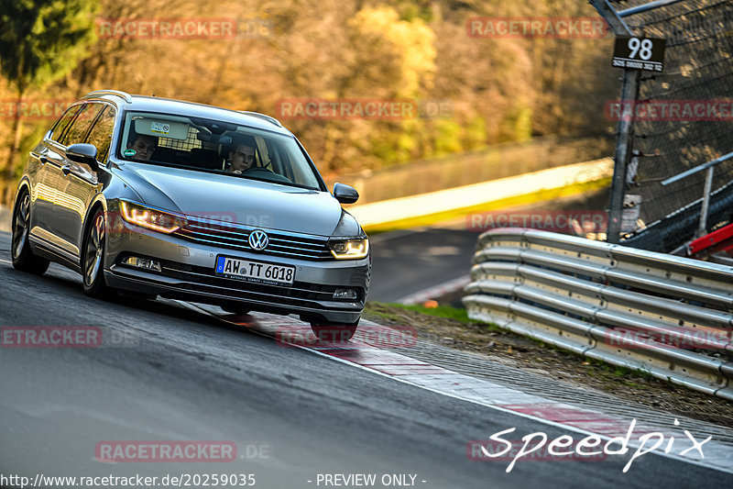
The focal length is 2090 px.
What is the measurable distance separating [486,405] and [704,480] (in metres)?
2.75

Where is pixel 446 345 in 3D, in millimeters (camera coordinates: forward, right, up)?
(20969, 804, -1011)

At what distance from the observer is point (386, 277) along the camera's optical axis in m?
67.1

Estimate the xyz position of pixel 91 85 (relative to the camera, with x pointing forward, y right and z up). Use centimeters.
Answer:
(7319, -964, 555)

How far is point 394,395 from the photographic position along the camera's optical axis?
13594 mm

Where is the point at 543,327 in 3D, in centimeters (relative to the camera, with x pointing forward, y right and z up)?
(2255, 191, -90)

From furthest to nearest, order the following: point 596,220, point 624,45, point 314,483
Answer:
point 596,220, point 624,45, point 314,483

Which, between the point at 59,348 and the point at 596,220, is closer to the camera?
the point at 59,348

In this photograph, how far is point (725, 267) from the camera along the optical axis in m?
17.9

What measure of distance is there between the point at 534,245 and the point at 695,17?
3.16m

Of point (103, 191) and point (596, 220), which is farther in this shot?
point (596, 220)

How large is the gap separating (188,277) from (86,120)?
4.63 metres

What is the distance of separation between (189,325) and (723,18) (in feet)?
34.0

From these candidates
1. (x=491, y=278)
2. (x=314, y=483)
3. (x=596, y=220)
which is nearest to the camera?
(x=314, y=483)

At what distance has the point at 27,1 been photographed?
65937 mm

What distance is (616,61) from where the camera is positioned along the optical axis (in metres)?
21.8

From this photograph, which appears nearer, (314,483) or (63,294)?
(314,483)

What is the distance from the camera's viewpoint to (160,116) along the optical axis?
60.3 ft

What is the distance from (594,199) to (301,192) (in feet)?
162

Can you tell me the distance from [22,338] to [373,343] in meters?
5.53

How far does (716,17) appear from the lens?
24.3m

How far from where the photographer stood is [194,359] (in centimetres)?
1347

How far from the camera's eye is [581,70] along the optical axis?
7419 centimetres
